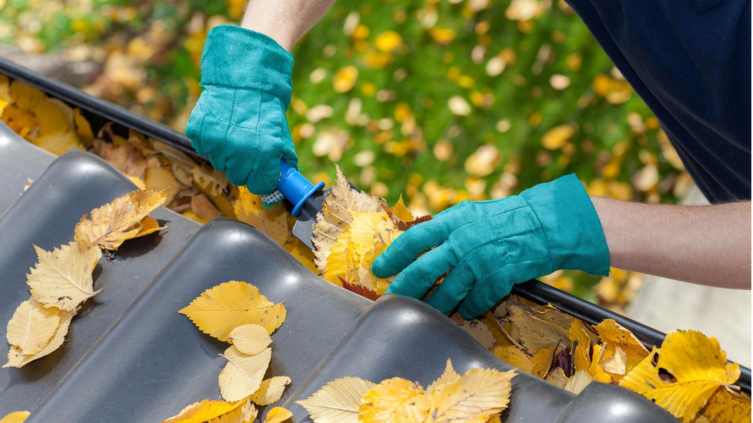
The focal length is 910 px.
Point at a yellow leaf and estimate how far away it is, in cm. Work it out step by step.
Position in the image: (234, 309)
Endpoints: (179, 311), (285, 309)
Span in pixels = √((285 - 179)² + (311 - 309)²) = 106 px
Actual span ≈ 9.3 cm
Depth = focal length · actual span / span in pixels = 910 · 9.3 / 106 = 79.8 cm
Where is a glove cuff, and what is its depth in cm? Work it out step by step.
Position in the image: (570, 225)
Endpoints: (547, 182), (597, 274)
Span in pixels = √((597 - 547)² + (274 - 182)²) = 105 px
Actual span ≈ 10.2 cm
Depth = focal length · actual span / span in pixels = 910 · 10.2 / 105 = 88.4 cm
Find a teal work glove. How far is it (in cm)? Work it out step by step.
Position in the image: (496, 247)
Endpoints: (376, 274), (598, 220)
Span in pixels = √((598 - 376)² + (274 - 220)²) = 228 px
Actual span ≈ 21.9 cm
Depth = focal length · actual span / span in pixels = 910 · 21.9 / 228 = 87.4 cm
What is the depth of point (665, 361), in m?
0.744
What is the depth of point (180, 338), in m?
0.788
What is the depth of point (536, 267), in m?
0.873
